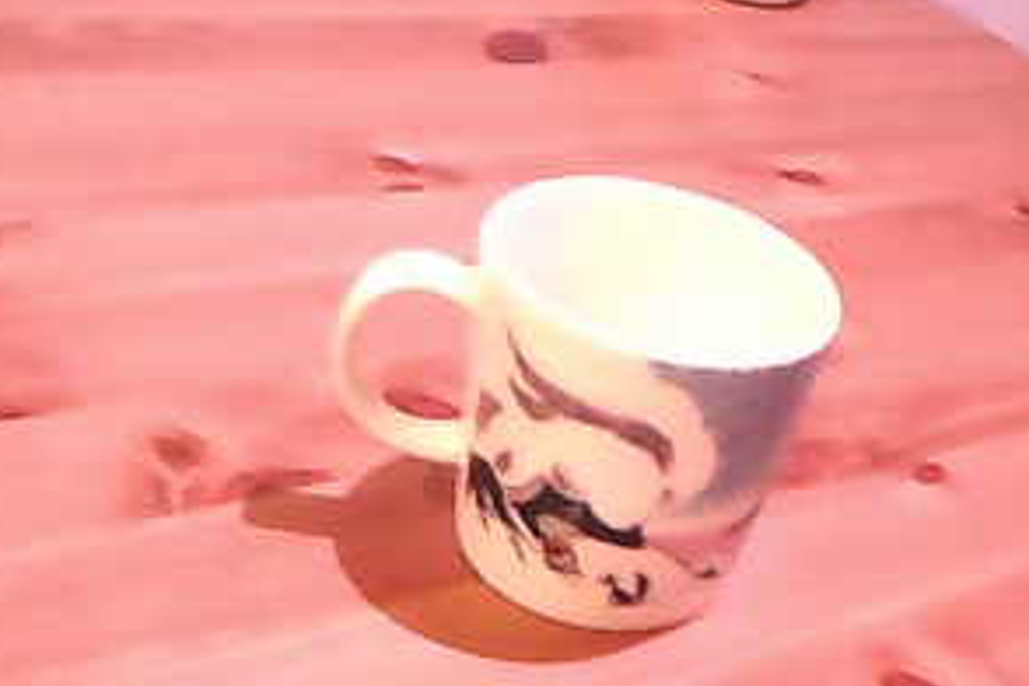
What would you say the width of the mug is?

roughly 10.2 cm

